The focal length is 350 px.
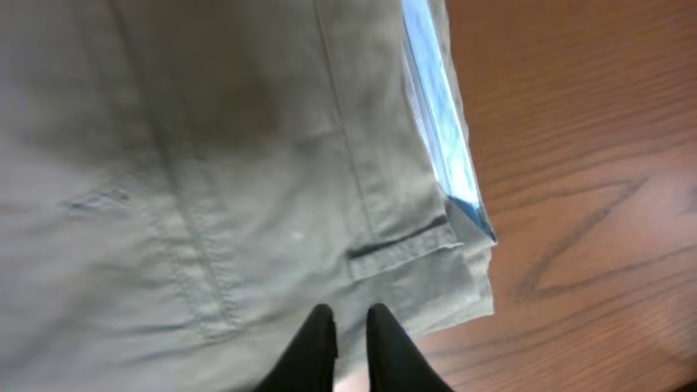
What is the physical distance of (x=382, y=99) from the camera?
16.9 cm

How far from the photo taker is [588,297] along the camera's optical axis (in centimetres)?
23.8

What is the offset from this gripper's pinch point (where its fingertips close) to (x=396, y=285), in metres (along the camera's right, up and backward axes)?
(0.024, -0.011, -0.084)

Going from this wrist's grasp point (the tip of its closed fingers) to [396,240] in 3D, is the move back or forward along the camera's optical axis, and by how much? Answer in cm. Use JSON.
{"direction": "forward", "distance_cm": 8.1}

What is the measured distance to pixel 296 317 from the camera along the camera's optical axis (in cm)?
18.5

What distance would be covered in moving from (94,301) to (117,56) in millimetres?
108

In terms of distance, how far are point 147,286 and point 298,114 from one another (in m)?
0.107

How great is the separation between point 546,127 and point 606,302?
0.453ft

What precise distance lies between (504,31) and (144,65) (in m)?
0.168

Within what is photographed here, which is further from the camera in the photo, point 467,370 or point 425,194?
point 467,370

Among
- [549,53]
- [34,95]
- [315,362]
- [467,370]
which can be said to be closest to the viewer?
[315,362]

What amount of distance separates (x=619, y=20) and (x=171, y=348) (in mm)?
293

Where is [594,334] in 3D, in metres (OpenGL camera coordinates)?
(0.172, -0.098, -0.247)

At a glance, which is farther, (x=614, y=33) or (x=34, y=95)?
(x=614, y=33)

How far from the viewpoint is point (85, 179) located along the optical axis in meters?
0.147

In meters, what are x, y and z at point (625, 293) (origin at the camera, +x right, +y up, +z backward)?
(0.193, -0.068, -0.245)

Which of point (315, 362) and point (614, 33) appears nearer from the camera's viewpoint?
point (315, 362)

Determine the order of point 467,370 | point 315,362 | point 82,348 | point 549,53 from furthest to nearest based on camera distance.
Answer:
point 467,370 > point 549,53 > point 82,348 > point 315,362

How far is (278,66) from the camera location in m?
0.155

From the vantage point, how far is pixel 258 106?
0.515 ft

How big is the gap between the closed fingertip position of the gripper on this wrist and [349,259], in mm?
80

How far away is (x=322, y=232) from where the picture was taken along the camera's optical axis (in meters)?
0.173

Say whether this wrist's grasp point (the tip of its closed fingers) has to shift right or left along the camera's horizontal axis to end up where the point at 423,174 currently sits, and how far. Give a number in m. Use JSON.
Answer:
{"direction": "right", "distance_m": 0.037}

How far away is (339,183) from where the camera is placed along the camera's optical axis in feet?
0.560

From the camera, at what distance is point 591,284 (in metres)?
0.235

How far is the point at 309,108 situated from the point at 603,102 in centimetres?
17.1

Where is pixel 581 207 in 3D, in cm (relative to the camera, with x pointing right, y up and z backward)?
(14.2, -0.7, -21.7)
